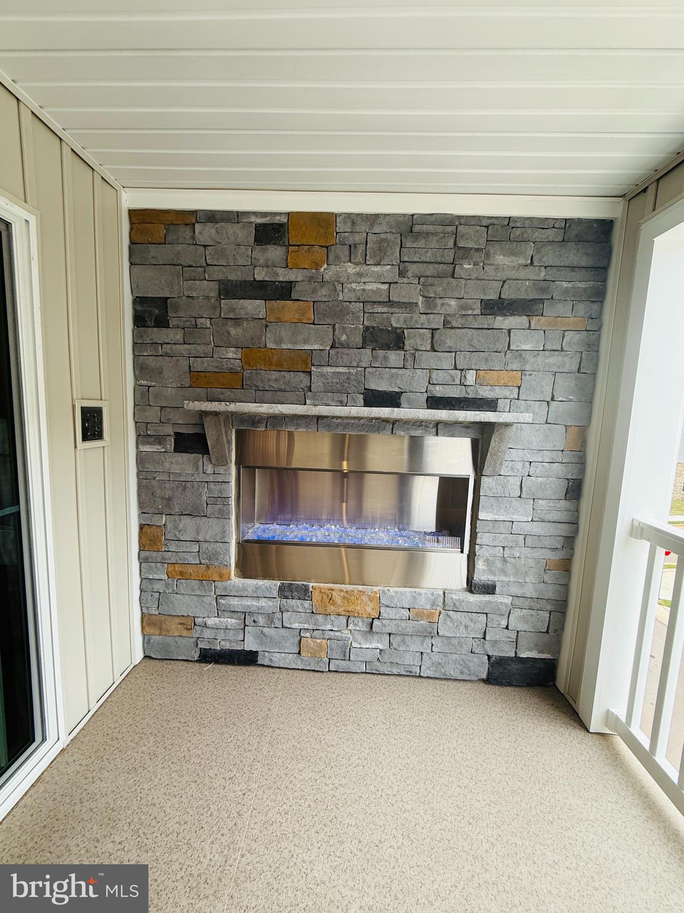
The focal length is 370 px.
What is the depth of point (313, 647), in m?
1.98
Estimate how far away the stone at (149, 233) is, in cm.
181.0
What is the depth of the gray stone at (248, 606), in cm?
204.8
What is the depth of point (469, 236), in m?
1.71
